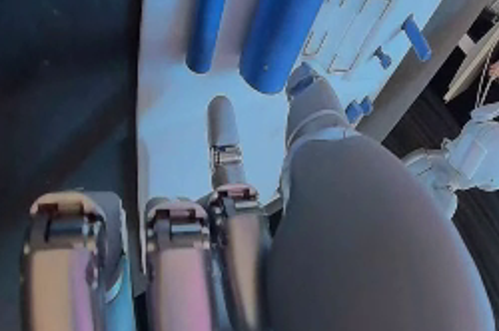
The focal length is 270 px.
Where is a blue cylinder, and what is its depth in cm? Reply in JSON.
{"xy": [290, 0], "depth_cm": 12.0}
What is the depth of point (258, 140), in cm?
25.9
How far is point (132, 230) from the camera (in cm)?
21.7
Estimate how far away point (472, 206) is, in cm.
172.0
